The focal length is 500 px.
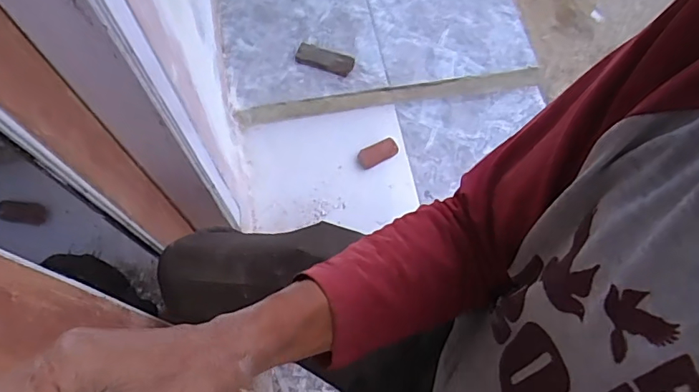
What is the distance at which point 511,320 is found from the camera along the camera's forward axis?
1.138 feet

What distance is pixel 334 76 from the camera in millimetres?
1249

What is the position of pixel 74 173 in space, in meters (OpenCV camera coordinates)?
(-0.269, -0.022, 0.484)

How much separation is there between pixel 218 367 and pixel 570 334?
199 millimetres

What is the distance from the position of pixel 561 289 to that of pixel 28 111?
429 millimetres

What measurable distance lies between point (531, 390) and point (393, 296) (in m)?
0.109

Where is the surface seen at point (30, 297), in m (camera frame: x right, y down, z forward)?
(-0.240, 0.077, 0.374)

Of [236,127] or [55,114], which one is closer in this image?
[55,114]

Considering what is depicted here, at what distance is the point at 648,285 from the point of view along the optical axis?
9.01 inches

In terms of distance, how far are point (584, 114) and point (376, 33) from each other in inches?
43.27

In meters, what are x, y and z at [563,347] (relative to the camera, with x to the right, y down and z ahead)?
(0.125, 0.088, 0.289)

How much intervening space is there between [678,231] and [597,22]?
4.865 feet

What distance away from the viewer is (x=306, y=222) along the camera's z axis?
1.176m

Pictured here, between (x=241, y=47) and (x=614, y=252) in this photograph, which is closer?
(x=614, y=252)

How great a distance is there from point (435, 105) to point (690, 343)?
1150 mm

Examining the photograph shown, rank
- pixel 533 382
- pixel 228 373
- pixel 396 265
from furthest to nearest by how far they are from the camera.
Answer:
pixel 396 265
pixel 533 382
pixel 228 373

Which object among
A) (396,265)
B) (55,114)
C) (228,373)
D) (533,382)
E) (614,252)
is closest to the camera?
(614,252)

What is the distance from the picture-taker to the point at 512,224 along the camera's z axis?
366 millimetres

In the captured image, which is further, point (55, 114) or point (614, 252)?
point (55, 114)

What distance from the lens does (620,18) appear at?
4.848 ft

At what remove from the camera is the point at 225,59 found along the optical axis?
125.1cm

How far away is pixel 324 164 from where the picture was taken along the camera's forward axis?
122.5 cm

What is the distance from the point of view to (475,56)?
1.312 m
